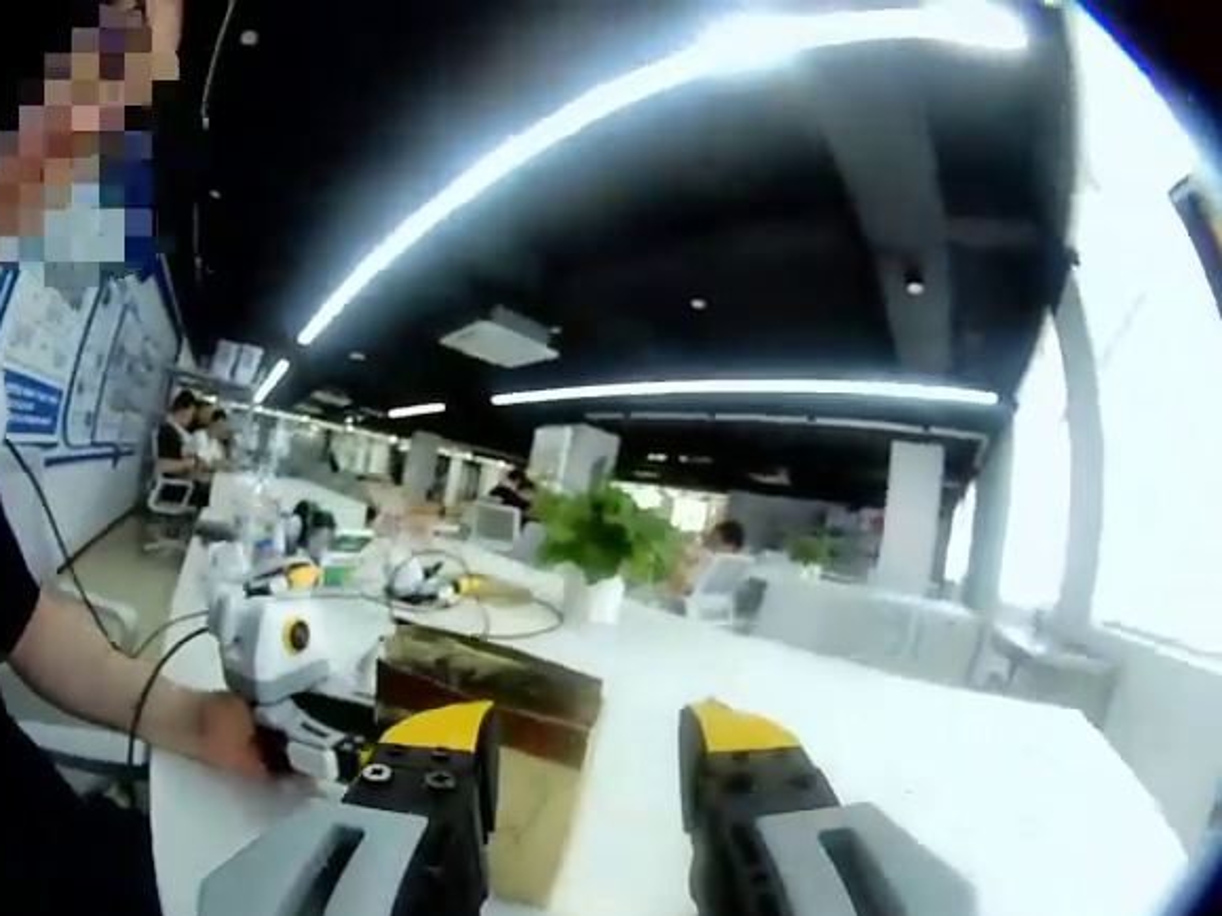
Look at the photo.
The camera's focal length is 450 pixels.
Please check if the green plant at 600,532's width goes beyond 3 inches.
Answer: yes
